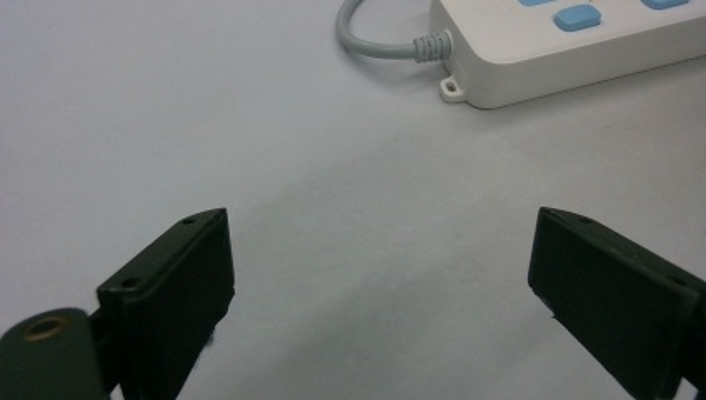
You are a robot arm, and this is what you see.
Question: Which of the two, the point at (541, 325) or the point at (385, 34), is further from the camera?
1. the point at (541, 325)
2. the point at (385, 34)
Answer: 2

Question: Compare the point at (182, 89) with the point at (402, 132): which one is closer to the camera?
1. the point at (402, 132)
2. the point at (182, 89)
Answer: 1

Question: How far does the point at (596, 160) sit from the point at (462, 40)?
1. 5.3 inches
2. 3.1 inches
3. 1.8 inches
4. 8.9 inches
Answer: 2

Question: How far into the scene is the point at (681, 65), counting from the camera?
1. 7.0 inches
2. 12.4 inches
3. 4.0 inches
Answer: 1

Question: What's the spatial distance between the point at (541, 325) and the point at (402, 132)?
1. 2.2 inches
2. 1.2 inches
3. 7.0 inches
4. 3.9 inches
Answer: 4

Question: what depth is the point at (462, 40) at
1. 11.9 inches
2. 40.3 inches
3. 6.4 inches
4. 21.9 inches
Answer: 3

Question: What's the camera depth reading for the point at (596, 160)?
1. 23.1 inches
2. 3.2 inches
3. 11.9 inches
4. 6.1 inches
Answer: 4

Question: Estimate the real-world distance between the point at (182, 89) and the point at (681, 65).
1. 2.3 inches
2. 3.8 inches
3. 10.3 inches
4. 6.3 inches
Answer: 3

